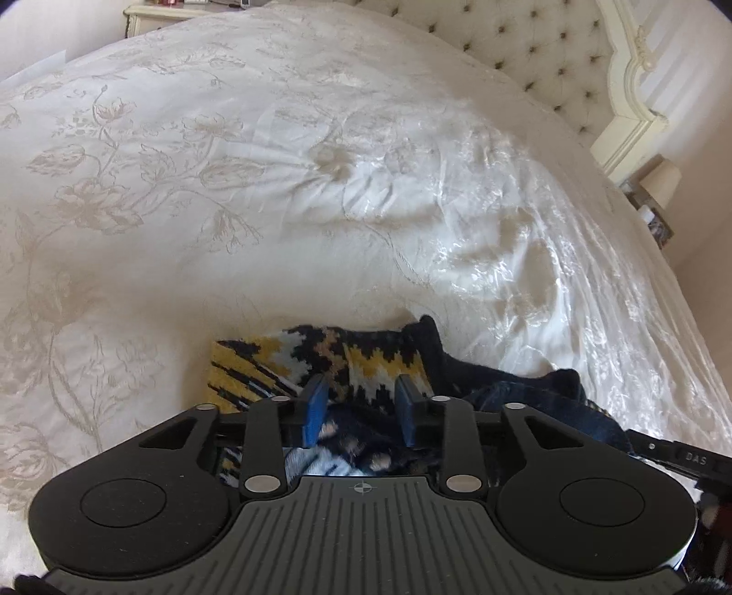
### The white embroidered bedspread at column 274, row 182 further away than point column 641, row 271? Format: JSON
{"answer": false}

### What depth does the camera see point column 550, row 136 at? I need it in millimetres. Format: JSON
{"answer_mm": 928}

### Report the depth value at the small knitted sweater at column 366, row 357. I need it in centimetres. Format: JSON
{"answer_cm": 21.6}

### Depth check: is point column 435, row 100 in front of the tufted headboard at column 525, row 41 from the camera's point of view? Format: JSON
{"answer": true}

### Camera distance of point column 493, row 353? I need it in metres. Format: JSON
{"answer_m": 0.272}

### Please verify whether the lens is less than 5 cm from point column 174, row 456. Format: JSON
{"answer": false}

